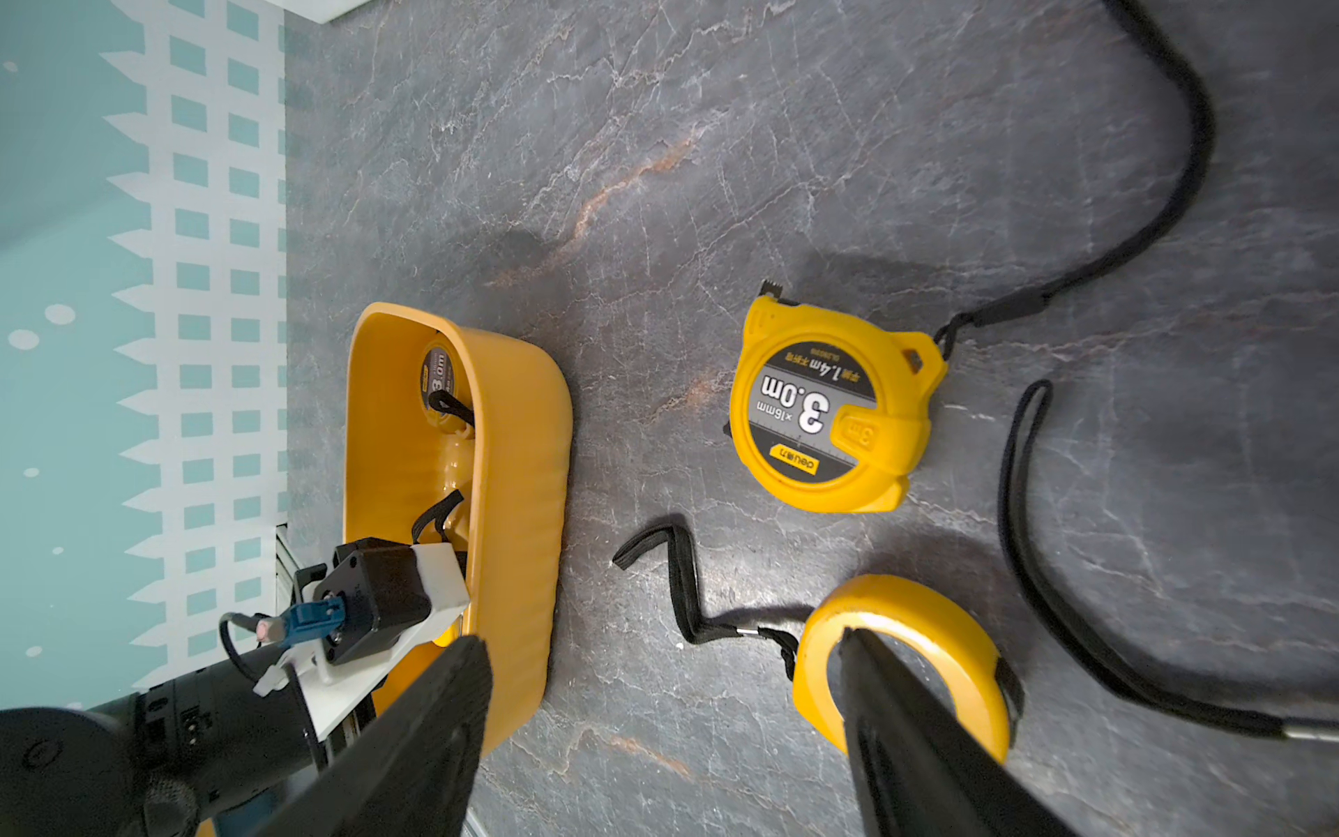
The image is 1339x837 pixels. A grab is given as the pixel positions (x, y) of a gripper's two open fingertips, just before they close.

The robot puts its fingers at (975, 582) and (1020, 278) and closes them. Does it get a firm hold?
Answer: No

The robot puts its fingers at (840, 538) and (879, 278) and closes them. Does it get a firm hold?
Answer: Yes

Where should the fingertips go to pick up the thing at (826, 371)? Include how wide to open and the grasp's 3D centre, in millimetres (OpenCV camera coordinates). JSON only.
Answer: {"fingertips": [[868, 540], [888, 280]], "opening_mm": 81, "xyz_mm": [72, 3, 155]}

